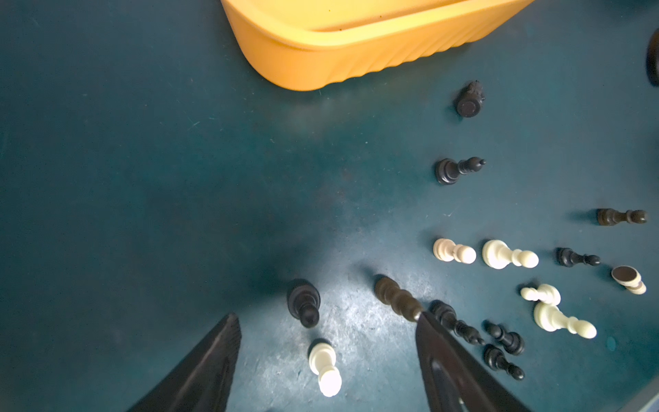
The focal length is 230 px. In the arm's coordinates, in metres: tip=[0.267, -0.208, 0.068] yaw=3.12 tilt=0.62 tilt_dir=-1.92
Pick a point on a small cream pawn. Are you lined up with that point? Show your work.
Small cream pawn: at (324, 367)
Spot straight below the gripper: (313, 306)
Error right in the image ≈ 0.008 m
Error up in the image ≈ -0.034 m
Image right, in the arm's axes = (cos(yaw), sin(yaw)) = (cos(3.12), sin(3.12)) = (-1.000, 0.022)
Image up, in the arm's axes = (-sin(yaw), cos(yaw)) = (-0.022, -1.000)
Move = error right × image right + error up × image up = 0.008 × (-1.000, 0.022) + (-0.034) × (-0.022, -1.000) = (-0.007, 0.034) m
New position = tip + move = (0.267, -0.208) + (-0.007, 0.034) = (0.260, -0.174) m
Length of the move = √((-0.007)² + 0.034²) = 0.035 m
Lined up (within 0.02 m)? 0.035 ≥ 0.02, so no
